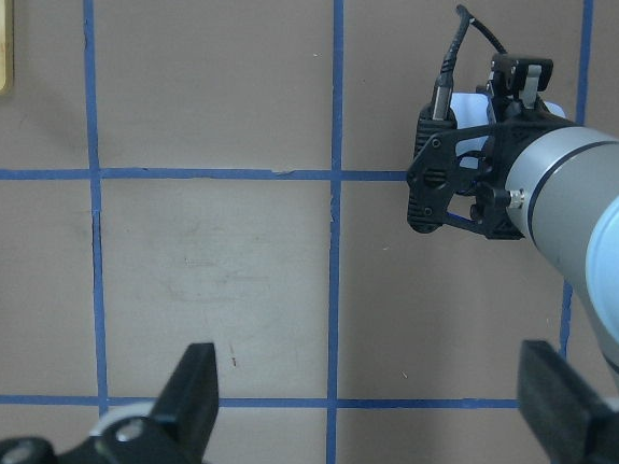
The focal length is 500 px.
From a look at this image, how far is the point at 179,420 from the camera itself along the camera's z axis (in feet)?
0.371

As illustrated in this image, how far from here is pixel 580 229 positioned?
21.4 cm

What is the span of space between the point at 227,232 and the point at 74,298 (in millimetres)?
171

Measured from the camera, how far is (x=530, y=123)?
0.308 metres

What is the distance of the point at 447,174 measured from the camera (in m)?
0.327

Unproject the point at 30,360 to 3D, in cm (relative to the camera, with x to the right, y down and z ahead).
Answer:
(-28.7, 13.2, 53.0)

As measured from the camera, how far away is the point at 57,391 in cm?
53.3

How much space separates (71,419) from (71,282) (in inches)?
5.75

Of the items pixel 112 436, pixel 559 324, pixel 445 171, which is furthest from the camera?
pixel 559 324

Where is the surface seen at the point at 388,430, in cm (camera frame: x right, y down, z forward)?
(8.2, 20.8, 52.6)

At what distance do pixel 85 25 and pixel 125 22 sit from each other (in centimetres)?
3.8

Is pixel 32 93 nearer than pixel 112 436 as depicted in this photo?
No

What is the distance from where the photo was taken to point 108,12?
0.486m

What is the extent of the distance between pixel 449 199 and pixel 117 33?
358 millimetres

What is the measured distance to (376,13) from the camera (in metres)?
0.476

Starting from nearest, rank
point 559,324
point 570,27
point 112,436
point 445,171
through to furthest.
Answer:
point 112,436
point 445,171
point 570,27
point 559,324

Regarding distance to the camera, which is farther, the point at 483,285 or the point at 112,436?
the point at 483,285

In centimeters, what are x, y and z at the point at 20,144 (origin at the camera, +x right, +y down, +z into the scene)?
(-28.2, -8.5, 50.4)

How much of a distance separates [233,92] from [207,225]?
0.133m

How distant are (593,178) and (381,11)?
319 mm

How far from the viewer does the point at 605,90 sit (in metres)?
0.476

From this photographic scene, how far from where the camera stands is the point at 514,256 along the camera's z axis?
499mm
